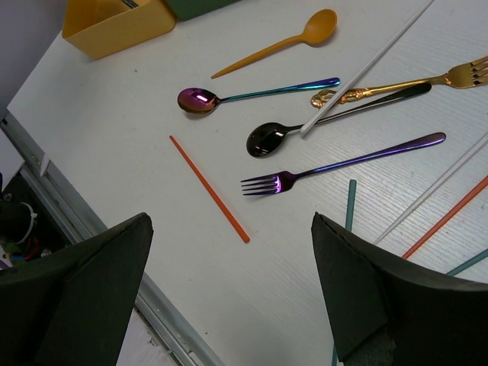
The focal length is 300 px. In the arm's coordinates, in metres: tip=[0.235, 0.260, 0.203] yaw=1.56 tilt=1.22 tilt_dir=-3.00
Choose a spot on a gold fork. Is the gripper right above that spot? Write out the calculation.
Gold fork: at (467, 75)
Where the gripper would land: (303, 252)
Offset right in the picture ≈ 0.176 m
Offset up in the picture ≈ 0.170 m
Picture right, in the arm's axes = (cos(yaw), sin(yaw)) = (cos(1.56), sin(1.56)) = (0.011, 1.000)
Picture up, in the arm's axes = (-sin(yaw), cos(yaw)) = (-1.000, 0.011)
Move = offset right * picture right + offset up * picture up = 0.176 * (0.011, 1.000) + 0.170 * (-1.000, 0.011) = (-0.168, 0.178) m
Target = tip + move = (0.235, 0.260) + (-0.168, 0.178) = (0.067, 0.438) m
Distance to move = sqrt((-0.168)^2 + 0.178^2) = 0.245 m
Lined up (within 0.02 m)? 0.245 >= 0.02, so no
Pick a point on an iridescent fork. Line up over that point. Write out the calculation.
Iridescent fork: at (280, 182)
Where the gripper would land: (303, 252)
Offset right in the picture ≈ -0.022 m
Offset up in the picture ≈ 0.079 m
Picture right, in the arm's axes = (cos(yaw), sin(yaw)) = (cos(1.56), sin(1.56)) = (0.011, 1.000)
Picture up, in the arm's axes = (-sin(yaw), cos(yaw)) = (-1.000, 0.011)
Move = offset right * picture right + offset up * picture up = -0.022 * (0.011, 1.000) + 0.079 * (-1.000, 0.011) = (-0.079, -0.021) m
Target = tip + move = (0.235, 0.260) + (-0.079, -0.021) = (0.156, 0.239) m
Distance to move = sqrt((-0.079)^2 + (-0.021)^2) = 0.082 m
Already lined up (within 0.02 m)? 0.082 >= 0.02, so no
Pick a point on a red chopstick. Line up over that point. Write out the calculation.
Red chopstick: at (238, 228)
Where the gripper would land: (303, 252)
Offset right in the picture ≈ -0.073 m
Offset up in the picture ≈ 0.029 m
Picture right, in the arm's axes = (cos(yaw), sin(yaw)) = (cos(1.56), sin(1.56)) = (0.011, 1.000)
Picture up, in the arm's axes = (-sin(yaw), cos(yaw)) = (-1.000, 0.011)
Move = offset right * picture right + offset up * picture up = -0.073 * (0.011, 1.000) + 0.029 * (-1.000, 0.011) = (-0.030, -0.073) m
Target = tip + move = (0.235, 0.260) + (-0.030, -0.073) = (0.205, 0.187) m
Distance to move = sqrt((-0.030)^2 + (-0.073)^2) = 0.079 m
Already lined up (within 0.02 m)? 0.079 >= 0.02, so no
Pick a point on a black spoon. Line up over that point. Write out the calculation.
Black spoon: at (264, 140)
Where the gripper would land: (303, 252)
Offset right in the picture ≈ -0.037 m
Offset up in the picture ≈ 0.131 m
Picture right, in the arm's axes = (cos(yaw), sin(yaw)) = (cos(1.56), sin(1.56)) = (0.011, 1.000)
Picture up, in the arm's axes = (-sin(yaw), cos(yaw)) = (-1.000, 0.011)
Move = offset right * picture right + offset up * picture up = -0.037 * (0.011, 1.000) + 0.131 * (-1.000, 0.011) = (-0.131, -0.036) m
Target = tip + move = (0.235, 0.260) + (-0.131, -0.036) = (0.104, 0.224) m
Distance to move = sqrt((-0.131)^2 + (-0.036)^2) = 0.136 m
Already lined up (within 0.02 m)? 0.136 >= 0.02, so no
